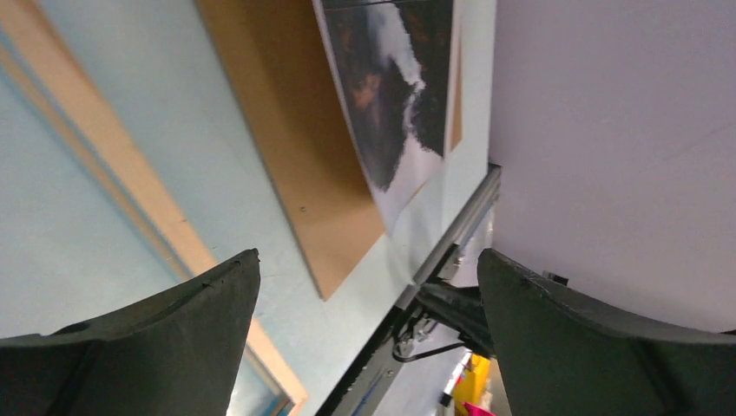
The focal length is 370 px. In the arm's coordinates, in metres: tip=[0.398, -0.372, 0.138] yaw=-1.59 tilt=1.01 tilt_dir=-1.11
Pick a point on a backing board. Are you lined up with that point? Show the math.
Backing board: pixel (295, 147)
Spot straight below the gripper: (191, 186)
Offset right in the image ≈ 0.080 m
Offset up in the image ≈ 0.003 m
Image right, in the arm's axes = (cos(yaw), sin(yaw)) = (cos(-1.59), sin(-1.59)) = (-0.019, -1.000)
Image up, in the arm's axes = (-sin(yaw), cos(yaw)) = (1.000, -0.019)
Move = offset right × image right + offset up × image up = 0.080 × (-0.019, -1.000) + 0.003 × (1.000, -0.019) = (0.001, -0.080) m
Target = tip + move = (0.398, -0.372) + (0.001, -0.080) = (0.399, -0.452) m
Distance to move = √(0.001² + (-0.080)²) = 0.080 m
Lined up (within 0.02 m)? 0.080 ≥ 0.02, so no
